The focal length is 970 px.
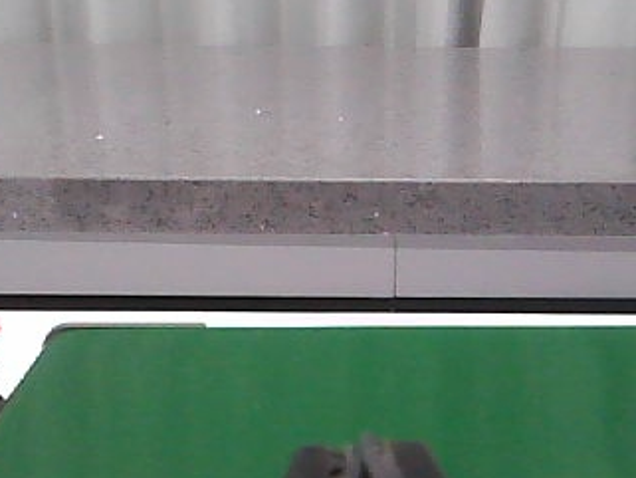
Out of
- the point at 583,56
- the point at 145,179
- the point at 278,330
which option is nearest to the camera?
the point at 278,330

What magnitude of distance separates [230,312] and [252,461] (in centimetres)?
31.7

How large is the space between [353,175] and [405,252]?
0.215 ft

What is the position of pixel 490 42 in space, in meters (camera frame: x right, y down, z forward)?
(0.184, -0.208, 1.041)

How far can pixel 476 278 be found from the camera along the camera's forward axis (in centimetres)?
67.5

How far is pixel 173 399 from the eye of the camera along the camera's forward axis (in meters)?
0.42

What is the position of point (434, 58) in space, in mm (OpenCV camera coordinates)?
(133, -204, 1109)

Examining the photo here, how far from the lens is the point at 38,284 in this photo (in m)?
0.69

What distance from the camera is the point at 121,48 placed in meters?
1.12

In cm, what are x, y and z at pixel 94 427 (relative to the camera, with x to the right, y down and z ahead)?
(-9.1, 7.7, 39.7)

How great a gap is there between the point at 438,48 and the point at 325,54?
15.0cm

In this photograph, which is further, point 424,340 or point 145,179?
point 145,179

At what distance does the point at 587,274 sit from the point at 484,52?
0.48 metres

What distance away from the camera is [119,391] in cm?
42.7

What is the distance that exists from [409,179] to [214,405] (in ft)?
0.92

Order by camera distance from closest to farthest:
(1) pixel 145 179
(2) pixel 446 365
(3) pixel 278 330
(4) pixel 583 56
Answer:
(2) pixel 446 365
(3) pixel 278 330
(1) pixel 145 179
(4) pixel 583 56

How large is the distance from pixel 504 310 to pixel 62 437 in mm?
374

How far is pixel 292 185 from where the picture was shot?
651 millimetres

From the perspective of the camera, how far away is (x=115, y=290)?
692mm

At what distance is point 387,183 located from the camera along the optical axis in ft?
2.12

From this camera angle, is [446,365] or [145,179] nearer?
[446,365]

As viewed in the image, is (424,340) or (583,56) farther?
(583,56)

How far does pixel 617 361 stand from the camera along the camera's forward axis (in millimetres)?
441
